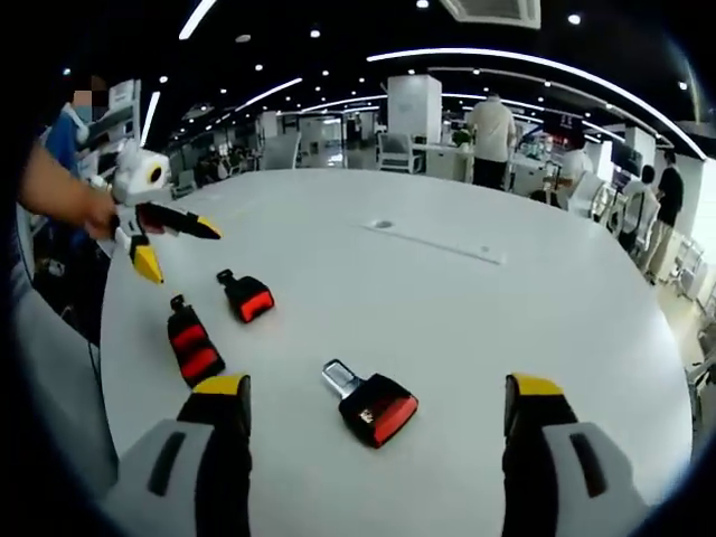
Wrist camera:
true distance the spot at pixel column 336, row 379 to the spot at pixel column 351, row 244: 279mm
deeper of the spot at pixel column 502, row 170 and the spot at pixel column 351, row 244: The spot at pixel column 502, row 170
closer to camera (the spot at pixel column 488, row 404 vs the spot at pixel column 310, row 274): The spot at pixel column 488, row 404
nearer item, the spot at pixel column 203, row 116 vs the spot at pixel column 336, row 379: The spot at pixel column 336, row 379
the spot at pixel column 523, row 101 depth estimate: 3408mm
